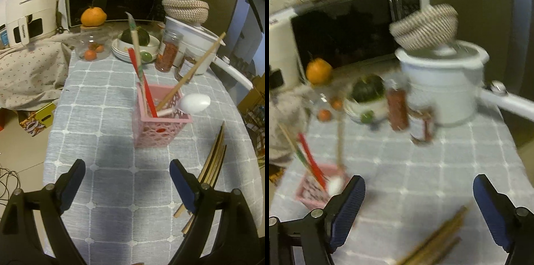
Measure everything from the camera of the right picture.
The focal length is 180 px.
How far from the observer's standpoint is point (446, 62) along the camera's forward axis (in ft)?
1.09

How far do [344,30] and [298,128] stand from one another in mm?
408

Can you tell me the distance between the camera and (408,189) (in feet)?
1.09

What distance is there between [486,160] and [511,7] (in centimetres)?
44.7

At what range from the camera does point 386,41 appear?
0.54 metres

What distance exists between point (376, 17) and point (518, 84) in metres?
0.50

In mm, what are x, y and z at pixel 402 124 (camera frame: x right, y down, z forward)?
(2, -19, 451)

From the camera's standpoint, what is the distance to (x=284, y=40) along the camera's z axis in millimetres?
484

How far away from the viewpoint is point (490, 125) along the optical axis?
1.406 ft

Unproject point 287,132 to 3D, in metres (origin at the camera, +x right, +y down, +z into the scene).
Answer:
(-0.182, 0.000, 0.234)

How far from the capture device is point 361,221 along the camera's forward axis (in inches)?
11.37

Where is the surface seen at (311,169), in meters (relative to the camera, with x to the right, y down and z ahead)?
(-0.155, 0.063, 0.266)

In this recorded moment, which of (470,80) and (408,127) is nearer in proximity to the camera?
(470,80)

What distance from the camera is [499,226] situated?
0.07m

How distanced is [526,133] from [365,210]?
769mm

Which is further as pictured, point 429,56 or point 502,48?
point 502,48

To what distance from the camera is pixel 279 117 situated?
1.811ft

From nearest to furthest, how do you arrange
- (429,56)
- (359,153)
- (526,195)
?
(526,195) < (429,56) < (359,153)

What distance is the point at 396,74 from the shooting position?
0.39 metres

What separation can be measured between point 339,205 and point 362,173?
0.30m

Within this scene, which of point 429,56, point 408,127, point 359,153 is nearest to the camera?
point 429,56

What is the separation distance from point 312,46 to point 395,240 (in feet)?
1.90

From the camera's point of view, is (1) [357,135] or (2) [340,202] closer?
(2) [340,202]
